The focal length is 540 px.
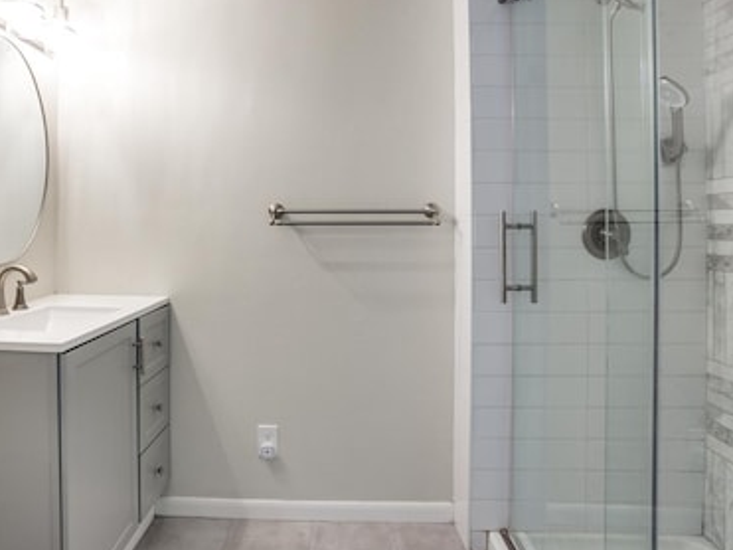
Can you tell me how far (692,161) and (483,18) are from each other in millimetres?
879

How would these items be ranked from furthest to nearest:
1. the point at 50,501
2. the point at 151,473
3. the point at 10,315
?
1. the point at 151,473
2. the point at 10,315
3. the point at 50,501

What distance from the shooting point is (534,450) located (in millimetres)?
1896

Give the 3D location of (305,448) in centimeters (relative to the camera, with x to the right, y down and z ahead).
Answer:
(-26, 68, 222)

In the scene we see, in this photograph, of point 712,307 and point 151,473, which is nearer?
point 712,307

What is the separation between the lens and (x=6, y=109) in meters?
1.66

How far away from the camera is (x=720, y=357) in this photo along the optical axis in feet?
5.12

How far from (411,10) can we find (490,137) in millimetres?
628

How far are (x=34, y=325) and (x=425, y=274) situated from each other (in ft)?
4.63

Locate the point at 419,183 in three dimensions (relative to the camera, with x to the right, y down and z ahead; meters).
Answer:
(0.20, -0.37, 2.13)

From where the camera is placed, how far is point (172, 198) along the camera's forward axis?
2077 millimetres

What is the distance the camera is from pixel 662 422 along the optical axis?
4.30 feet

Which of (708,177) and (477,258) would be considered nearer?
(708,177)

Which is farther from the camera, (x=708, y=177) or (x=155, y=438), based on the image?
(x=155, y=438)

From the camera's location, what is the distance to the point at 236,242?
6.93ft

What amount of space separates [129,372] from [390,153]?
4.07 ft

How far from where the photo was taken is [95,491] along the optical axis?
61.0 inches

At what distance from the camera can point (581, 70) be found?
148cm

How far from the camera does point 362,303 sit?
217cm

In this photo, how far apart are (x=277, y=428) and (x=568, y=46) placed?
1.69 metres

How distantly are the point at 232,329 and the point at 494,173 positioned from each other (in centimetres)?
116

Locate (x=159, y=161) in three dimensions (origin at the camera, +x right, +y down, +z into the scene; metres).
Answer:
(-0.84, -0.46, 2.06)

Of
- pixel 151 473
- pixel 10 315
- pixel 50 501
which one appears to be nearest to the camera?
pixel 50 501
